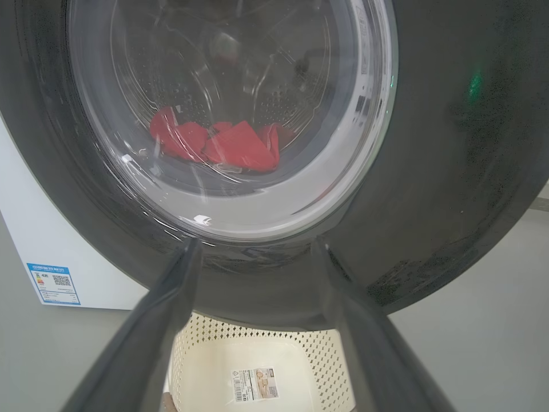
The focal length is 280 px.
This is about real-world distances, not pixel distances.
1. Quick check: how far is pixel (20, 206) from pixel (39, 254)? Use a full sentence.
Pixel (20, 206) and pixel (39, 254) sit about 0.104 m from each other.
2. If I'm looking through this camera, how far away is pixel (20, 206)? Use a full sentence.
The distance between the lens and pixel (20, 206) is 0.378 m.
3. what's the real distance pixel (514, 240) to pixel (12, 273)
Use a full sentence.
The distance from pixel (514, 240) to pixel (12, 273) is 1.579 m.
4. What's the distance to pixel (470, 344) from the camera position? Use a full sentence.
The distance from the camera to pixel (470, 344) is 0.680 m.
5. Let me know the depth of pixel (30, 265). Use a full sentence.
The camera's distance to pixel (30, 265) comes out to 0.451 m.
